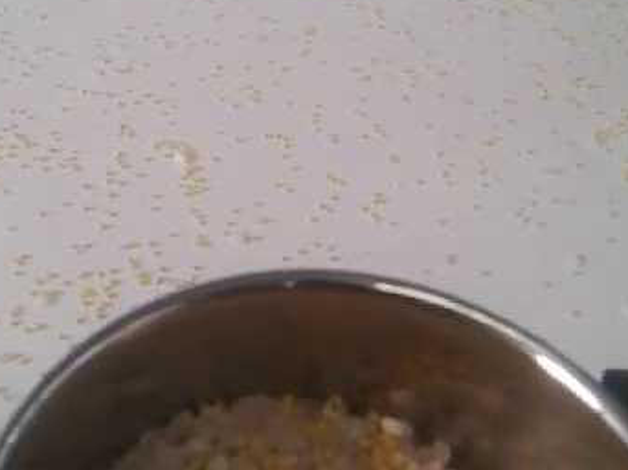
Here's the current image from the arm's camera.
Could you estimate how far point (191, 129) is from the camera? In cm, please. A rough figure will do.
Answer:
I'd estimate 26 centimetres.
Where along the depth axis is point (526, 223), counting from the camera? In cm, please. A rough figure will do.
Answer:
It's roughly 24 centimetres from the lens.
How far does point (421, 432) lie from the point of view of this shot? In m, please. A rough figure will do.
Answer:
Around 0.11 metres.
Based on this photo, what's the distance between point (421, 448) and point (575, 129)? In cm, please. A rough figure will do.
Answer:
Straight line: 18 centimetres.
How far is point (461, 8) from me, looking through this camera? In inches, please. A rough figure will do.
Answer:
I'd estimate 13 inches.
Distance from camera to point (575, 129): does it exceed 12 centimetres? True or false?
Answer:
true
